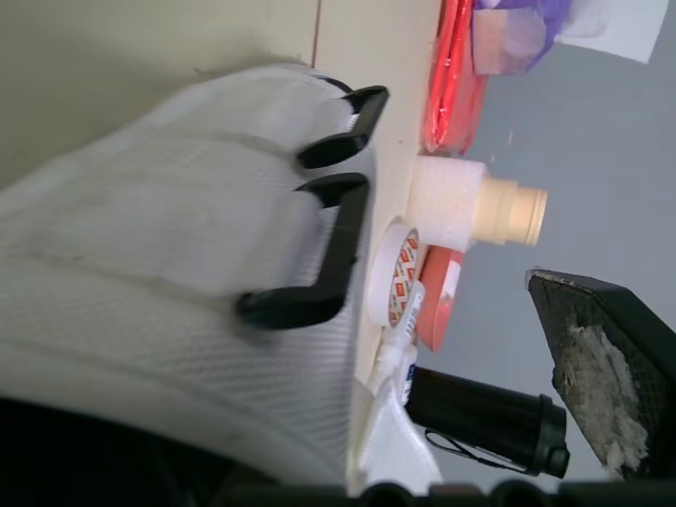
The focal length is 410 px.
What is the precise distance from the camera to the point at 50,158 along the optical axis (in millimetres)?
78

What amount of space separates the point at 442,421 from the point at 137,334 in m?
0.458

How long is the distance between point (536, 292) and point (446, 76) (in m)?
0.236

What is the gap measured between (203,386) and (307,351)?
0.022 m

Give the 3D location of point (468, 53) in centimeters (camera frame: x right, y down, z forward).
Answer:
(10.3, -16.4, 33.0)

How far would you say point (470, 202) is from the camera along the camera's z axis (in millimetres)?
323

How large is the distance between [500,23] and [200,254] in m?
0.322

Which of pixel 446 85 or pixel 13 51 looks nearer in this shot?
pixel 13 51

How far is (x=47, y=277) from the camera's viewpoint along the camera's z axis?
0.235ft

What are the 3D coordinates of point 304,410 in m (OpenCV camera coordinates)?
(-0.007, 0.029, 0.077)

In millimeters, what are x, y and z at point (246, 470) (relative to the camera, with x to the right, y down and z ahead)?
(-16, 36, 68)

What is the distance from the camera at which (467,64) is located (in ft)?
1.095

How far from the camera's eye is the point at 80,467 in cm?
6.3

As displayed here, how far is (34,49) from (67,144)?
0.055 ft

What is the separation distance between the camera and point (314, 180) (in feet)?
0.341

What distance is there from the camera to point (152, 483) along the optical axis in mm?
64

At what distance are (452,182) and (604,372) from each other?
0.261 m

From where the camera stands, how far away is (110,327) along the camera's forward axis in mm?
67

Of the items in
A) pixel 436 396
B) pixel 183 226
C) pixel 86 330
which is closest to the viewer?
pixel 86 330

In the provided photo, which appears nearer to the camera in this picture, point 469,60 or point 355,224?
point 355,224

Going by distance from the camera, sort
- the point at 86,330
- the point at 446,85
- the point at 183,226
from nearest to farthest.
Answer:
the point at 86,330, the point at 183,226, the point at 446,85

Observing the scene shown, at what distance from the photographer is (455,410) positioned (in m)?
0.459
